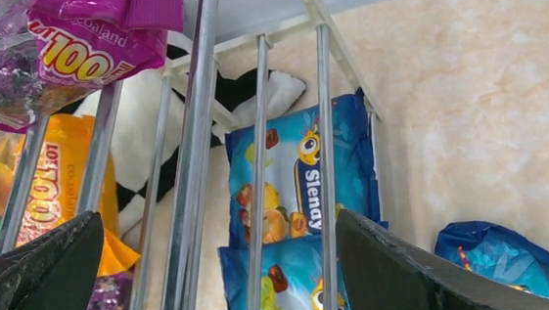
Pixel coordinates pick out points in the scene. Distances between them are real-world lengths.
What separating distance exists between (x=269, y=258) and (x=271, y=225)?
41mm

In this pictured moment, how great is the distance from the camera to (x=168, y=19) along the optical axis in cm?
17.1

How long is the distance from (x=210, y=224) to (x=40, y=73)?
42.5 centimetres

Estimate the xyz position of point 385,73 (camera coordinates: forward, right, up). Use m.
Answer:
(0.553, 0.138, 0.103)

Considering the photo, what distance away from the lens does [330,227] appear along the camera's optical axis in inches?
11.86

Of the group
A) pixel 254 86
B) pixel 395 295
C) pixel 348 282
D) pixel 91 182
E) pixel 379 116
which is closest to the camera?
pixel 395 295

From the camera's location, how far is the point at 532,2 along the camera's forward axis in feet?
1.663

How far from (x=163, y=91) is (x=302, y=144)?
16.1 cm

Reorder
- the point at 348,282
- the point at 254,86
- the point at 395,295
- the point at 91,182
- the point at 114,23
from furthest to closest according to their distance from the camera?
the point at 254,86
the point at 91,182
the point at 114,23
the point at 348,282
the point at 395,295

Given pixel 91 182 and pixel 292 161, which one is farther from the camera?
pixel 292 161

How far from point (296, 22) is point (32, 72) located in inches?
10.12

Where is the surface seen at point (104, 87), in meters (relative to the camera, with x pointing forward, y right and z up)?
(0.206, -0.086, 0.034)

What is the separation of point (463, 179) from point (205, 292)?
33.3 centimetres

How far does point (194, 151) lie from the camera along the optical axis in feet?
0.542

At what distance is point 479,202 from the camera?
44.6 cm

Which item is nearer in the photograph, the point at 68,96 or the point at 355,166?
the point at 68,96

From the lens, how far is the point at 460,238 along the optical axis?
39.2 cm

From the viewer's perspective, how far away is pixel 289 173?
465 mm

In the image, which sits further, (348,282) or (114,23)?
(114,23)

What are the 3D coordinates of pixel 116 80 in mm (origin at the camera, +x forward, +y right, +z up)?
(201, -77, 37)

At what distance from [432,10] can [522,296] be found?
545 mm

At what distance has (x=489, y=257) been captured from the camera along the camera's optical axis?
37.5cm

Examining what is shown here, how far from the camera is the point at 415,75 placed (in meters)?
0.533
